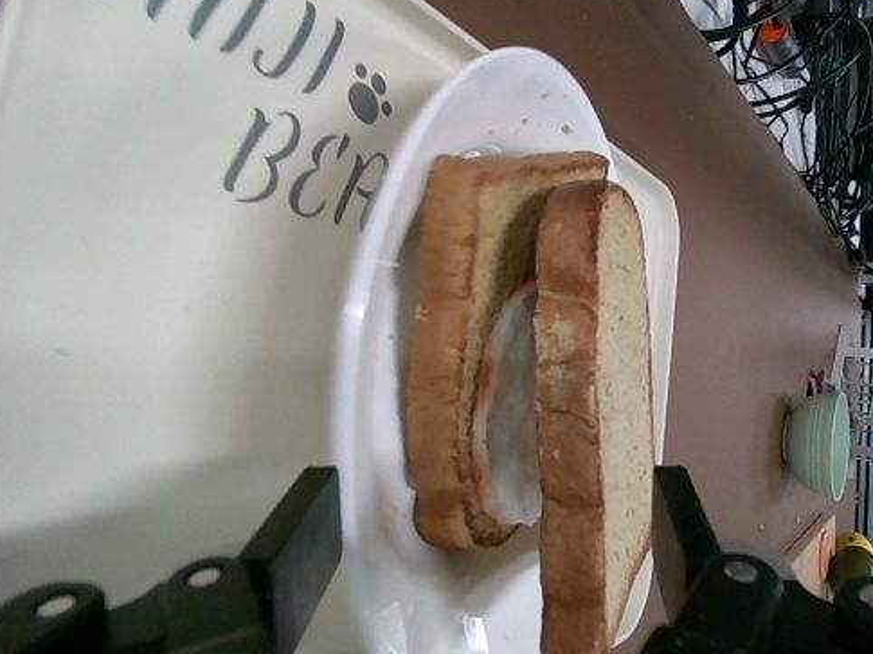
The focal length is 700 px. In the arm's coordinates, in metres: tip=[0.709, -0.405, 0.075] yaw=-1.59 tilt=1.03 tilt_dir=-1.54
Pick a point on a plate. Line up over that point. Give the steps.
Plate: at (423, 599)
Going straight down, the gripper lands at: (371, 462)
Offset right in the picture ≈ 0.011 m
Offset up in the picture ≈ -0.041 m
Picture right, in the arm's axes = (cos(yaw), sin(yaw)) = (cos(-1.59), sin(-1.59)) = (-0.019, -1.000)
Picture up, in the arm's axes = (-sin(yaw), cos(yaw)) = (1.000, -0.019)
Move = offset right · picture right + offset up · picture up = 0.011 · (-0.019, -1.000) + (-0.041) · (1.000, -0.019) = (-0.041, -0.010) m
Goal = tip + move = (0.709, -0.405) + (-0.041, -0.010) = (0.668, -0.415) m
Distance to move = √((-0.041)² + (-0.010)²) = 0.042 m
Lined up already (within 0.02 m)? 0.042 ≥ 0.02, so no
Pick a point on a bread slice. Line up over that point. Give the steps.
Bread slice: at (485, 202)
Going straight down, the gripper lands at: (371, 462)
Offset right in the picture ≈ 0.032 m
Offset up in the picture ≈ 0.069 m
Picture right, in the arm's axes = (cos(yaw), sin(yaw)) = (cos(-1.59), sin(-1.59)) = (-0.019, -1.000)
Picture up, in the arm's axes = (-sin(yaw), cos(yaw)) = (1.000, -0.019)
Move = offset right · picture right + offset up · picture up = 0.032 · (-0.019, -1.000) + 0.069 · (1.000, -0.019) = (0.068, -0.033) m
Goal = tip + move = (0.709, -0.405) + (0.068, -0.033) = (0.777, -0.438) m
Distance to move = √(0.068² + (-0.033)²) = 0.076 m
Lined up already (within 0.02 m)? 0.076 ≥ 0.02, so no
